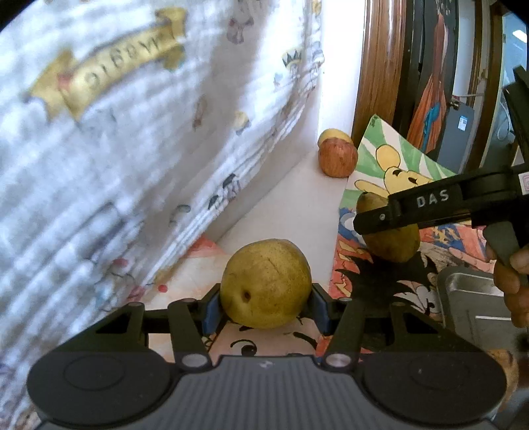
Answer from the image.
If you kept only the pixel columns with index below width / 2, would the part of the patterned white cloth @ [105, 197] still be visible? Answer: yes
If the patterned white cloth @ [105, 197] were knocked straight sideways toward the closer of the photo's left and right edges, which edge would it head for, right or left? Answer: left
